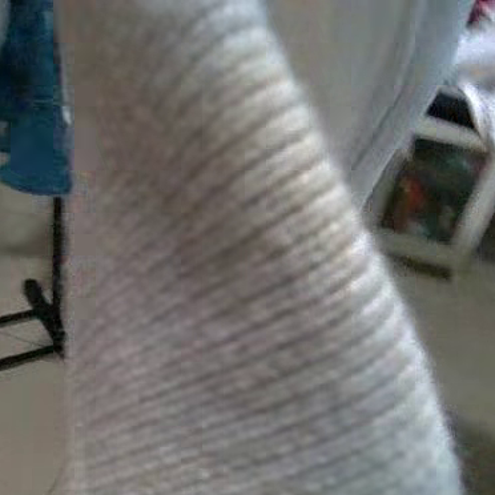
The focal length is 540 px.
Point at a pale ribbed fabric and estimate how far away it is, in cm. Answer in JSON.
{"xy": [262, 466], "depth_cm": 8.1}
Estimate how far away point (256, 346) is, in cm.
7.8
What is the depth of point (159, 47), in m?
0.073
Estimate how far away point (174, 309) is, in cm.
8.3
